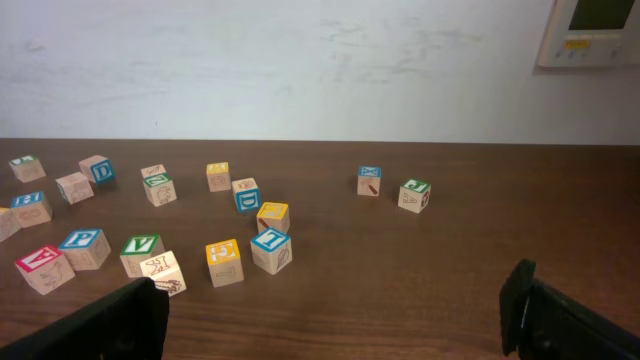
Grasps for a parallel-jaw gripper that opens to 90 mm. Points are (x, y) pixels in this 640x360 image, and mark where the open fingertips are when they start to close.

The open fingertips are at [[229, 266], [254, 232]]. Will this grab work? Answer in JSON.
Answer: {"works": false, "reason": "misses"}

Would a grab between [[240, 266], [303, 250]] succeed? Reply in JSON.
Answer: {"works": false, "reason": "blocked"}

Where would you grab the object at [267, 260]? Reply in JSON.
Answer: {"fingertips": [[255, 282], [303, 244]]}

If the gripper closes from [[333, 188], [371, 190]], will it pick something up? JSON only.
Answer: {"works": false, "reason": "finger_hits_object"}

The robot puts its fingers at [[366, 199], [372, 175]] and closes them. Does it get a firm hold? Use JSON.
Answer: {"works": true}

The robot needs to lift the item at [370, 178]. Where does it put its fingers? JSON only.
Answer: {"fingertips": [[352, 193], [387, 183]]}

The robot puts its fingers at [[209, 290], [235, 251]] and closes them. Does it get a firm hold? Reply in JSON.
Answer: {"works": true}

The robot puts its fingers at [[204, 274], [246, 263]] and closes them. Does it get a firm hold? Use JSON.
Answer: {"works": true}

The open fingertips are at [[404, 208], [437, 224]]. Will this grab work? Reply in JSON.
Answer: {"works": false, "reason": "finger_hits_object"}

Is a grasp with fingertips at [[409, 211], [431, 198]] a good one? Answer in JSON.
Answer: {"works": true}

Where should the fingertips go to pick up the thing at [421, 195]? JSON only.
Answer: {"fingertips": [[396, 194], [432, 208]]}

